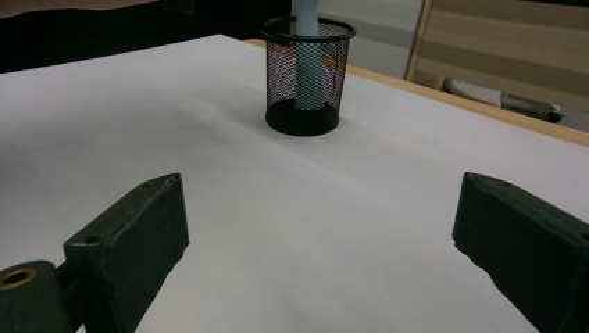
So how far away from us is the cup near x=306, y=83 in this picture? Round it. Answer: 28 cm
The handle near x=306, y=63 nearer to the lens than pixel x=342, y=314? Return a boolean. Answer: False
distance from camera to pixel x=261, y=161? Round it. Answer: 27 cm
